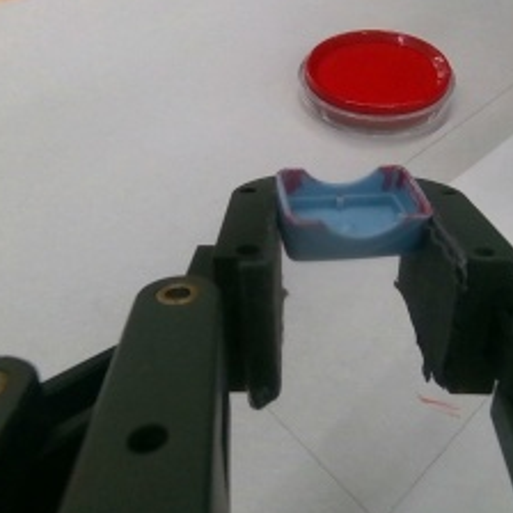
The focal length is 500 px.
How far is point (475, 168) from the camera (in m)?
0.231
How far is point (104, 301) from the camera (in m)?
0.184
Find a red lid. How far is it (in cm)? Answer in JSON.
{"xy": [379, 72], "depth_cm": 25.9}
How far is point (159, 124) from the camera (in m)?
0.251
